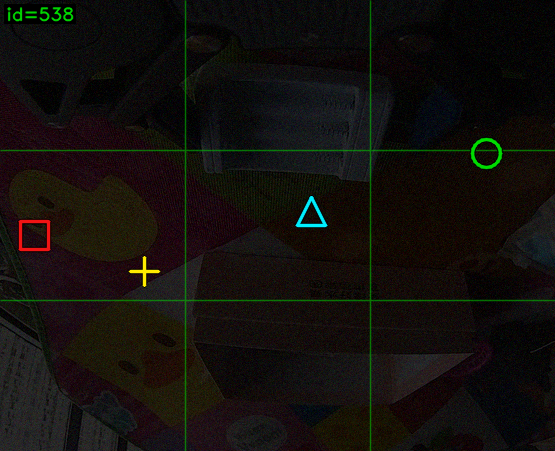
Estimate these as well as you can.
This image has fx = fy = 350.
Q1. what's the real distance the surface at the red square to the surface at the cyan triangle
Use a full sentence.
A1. The direct distance between the surface at the red square and the surface at the cyan triangle works out to 23.1 centimetres.

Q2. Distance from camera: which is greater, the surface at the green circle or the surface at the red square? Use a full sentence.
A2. Between the surface at the green circle and the surface at the red square, the more distant from the lens is the surface at the red square.

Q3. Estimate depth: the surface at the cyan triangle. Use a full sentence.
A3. The surface at the cyan triangle appears at a camera distance of 21.5 centimetres.

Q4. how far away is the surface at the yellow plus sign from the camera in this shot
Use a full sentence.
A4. The surface at the yellow plus sign is at a depth of 29.1 centimetres.

